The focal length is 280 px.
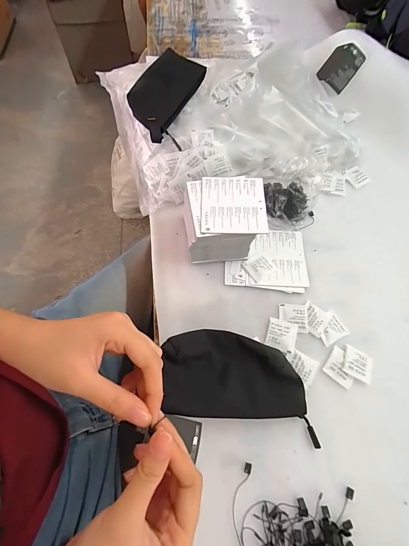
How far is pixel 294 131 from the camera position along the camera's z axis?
52.4cm

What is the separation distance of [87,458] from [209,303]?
24.2cm

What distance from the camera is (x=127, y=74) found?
0.560 m

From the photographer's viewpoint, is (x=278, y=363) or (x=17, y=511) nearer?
(x=17, y=511)

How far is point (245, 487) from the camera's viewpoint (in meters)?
0.325

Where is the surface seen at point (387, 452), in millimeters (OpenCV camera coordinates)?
(222, 216, 349)

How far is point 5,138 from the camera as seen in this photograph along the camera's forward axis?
1571 millimetres

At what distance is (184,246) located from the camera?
447 mm

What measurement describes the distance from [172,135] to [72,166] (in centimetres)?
124.6

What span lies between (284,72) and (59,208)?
46.72 inches

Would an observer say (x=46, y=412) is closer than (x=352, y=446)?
Yes

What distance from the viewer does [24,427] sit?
0.275 m

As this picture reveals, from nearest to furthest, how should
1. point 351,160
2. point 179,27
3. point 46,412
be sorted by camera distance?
point 46,412
point 351,160
point 179,27

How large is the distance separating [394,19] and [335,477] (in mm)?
1011

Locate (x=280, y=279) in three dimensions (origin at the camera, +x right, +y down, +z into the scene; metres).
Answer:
(0.118, 0.009, 0.433)

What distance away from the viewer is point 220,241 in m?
0.385

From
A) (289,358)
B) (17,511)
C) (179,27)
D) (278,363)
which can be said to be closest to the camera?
(17,511)

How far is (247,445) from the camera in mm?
342

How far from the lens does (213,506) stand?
319 mm

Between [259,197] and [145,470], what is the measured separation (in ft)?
1.122

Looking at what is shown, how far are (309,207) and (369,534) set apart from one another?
1.426 ft

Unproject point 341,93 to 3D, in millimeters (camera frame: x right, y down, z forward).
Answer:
(322, -422, 636)

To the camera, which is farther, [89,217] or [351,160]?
[89,217]
